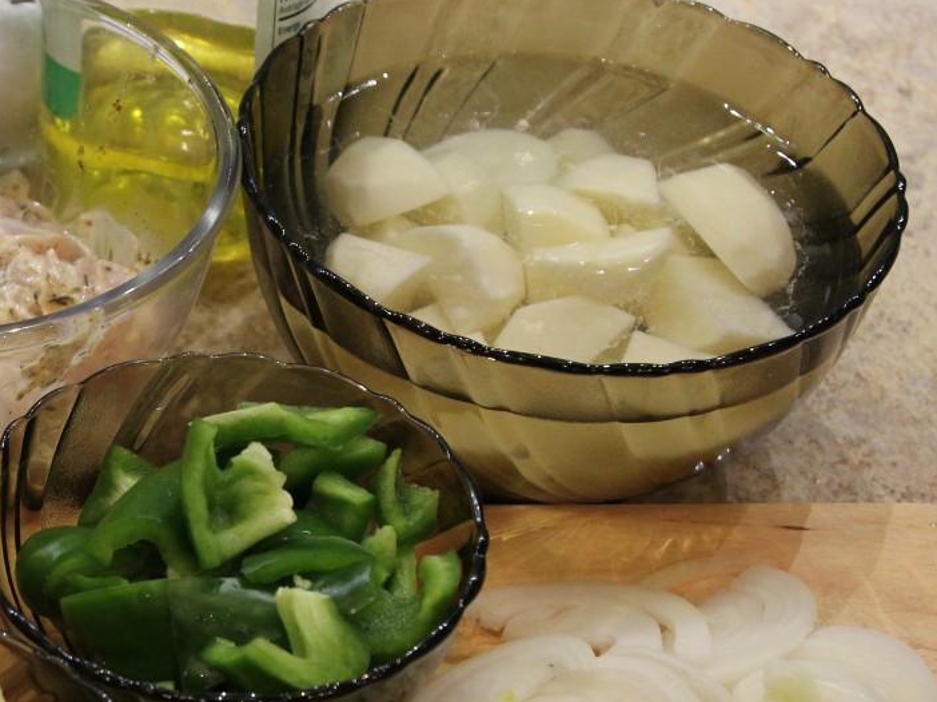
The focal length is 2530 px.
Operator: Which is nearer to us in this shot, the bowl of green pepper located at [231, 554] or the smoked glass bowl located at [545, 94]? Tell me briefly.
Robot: The bowl of green pepper is in front.
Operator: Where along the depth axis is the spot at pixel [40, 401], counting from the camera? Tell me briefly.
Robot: It's roughly 694 millimeters from the lens.
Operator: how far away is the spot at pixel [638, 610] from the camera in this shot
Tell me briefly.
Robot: Looks like 712 millimeters.
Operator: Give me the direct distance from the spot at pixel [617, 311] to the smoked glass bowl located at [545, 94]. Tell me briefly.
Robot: About 114 millimeters apart.
